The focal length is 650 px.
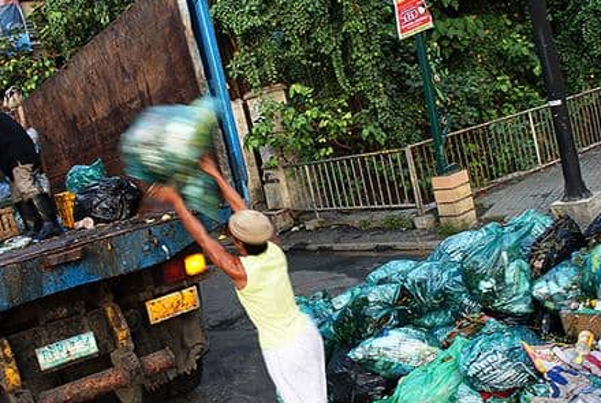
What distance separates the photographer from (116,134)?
4.92m

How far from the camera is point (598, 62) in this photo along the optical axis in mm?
12149

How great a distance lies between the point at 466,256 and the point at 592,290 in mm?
853

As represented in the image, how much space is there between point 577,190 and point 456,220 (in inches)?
82.6

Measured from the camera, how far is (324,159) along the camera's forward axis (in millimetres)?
10028

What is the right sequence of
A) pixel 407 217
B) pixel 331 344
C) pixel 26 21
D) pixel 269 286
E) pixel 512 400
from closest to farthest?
pixel 269 286 < pixel 512 400 < pixel 331 344 < pixel 407 217 < pixel 26 21

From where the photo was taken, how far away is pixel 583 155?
10.8m

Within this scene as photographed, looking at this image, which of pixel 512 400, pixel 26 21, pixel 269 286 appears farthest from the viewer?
pixel 26 21

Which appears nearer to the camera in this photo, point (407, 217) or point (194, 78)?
point (194, 78)

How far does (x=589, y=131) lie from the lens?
37.2 feet

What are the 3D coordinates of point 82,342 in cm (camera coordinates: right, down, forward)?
(-125, 81, 369)

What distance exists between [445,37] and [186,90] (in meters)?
7.93

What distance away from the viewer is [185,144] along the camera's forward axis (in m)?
3.10

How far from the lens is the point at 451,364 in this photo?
3736 mm

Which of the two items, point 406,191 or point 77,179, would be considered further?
point 406,191

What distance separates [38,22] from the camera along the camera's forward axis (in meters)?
13.7

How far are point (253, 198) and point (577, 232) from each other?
27.3 feet

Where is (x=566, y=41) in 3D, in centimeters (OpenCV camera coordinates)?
(500, -301, 1265)

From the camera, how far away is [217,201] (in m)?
3.66

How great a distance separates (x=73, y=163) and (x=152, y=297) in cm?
235

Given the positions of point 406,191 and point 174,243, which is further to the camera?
point 406,191

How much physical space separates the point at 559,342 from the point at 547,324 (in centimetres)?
17

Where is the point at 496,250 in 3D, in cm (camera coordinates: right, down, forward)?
(126, 32, 428)
